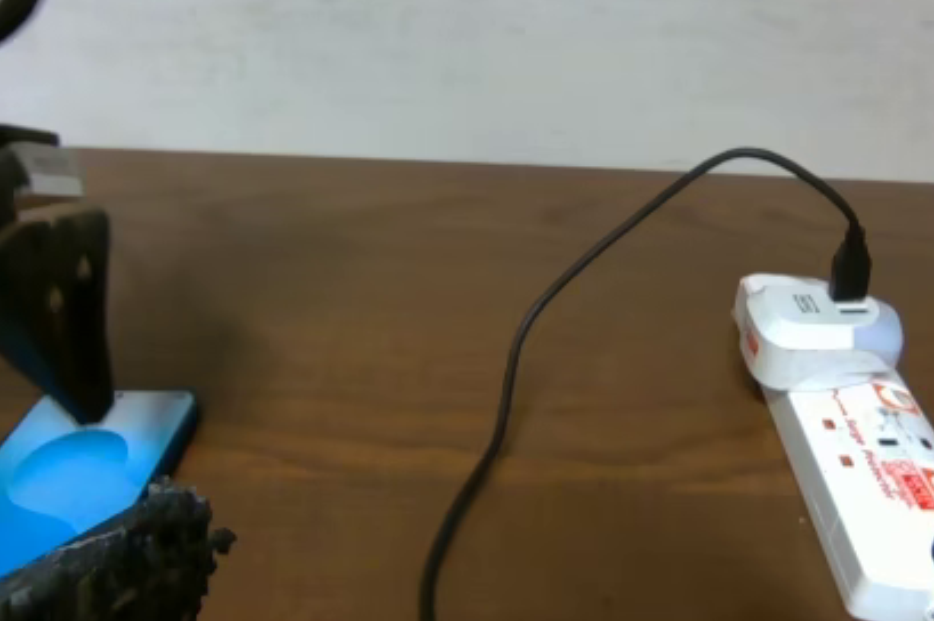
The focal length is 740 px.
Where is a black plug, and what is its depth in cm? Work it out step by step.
Pixel: (852, 259)
Endpoints: (847, 301), (856, 224)
Size in pixels = √((856 - 847)² + (301 - 224)²) = 78 px
Real size ≈ 3.5 cm
Depth = focal length × real size / size in pixels = 740 × 3.5 / 78 = 33.2 cm
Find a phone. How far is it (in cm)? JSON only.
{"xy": [67, 471], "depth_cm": 30.3}
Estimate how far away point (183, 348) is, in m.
0.39
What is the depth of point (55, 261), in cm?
24.5
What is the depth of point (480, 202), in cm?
55.3
